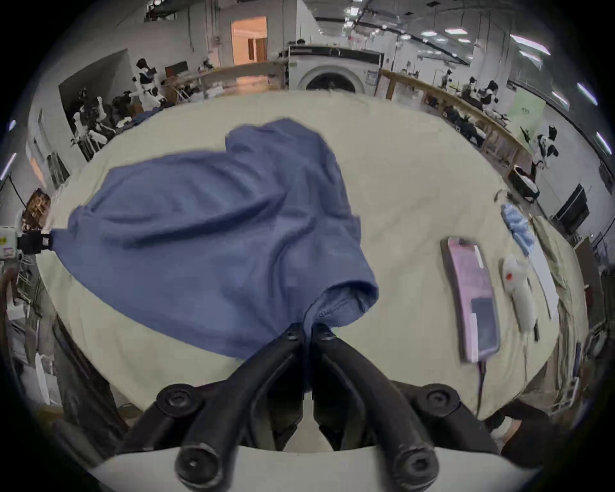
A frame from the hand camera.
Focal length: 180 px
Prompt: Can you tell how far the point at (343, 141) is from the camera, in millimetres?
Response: The distance between the lens and the point at (343, 141) is 324mm.

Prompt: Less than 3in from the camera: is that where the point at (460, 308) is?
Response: no

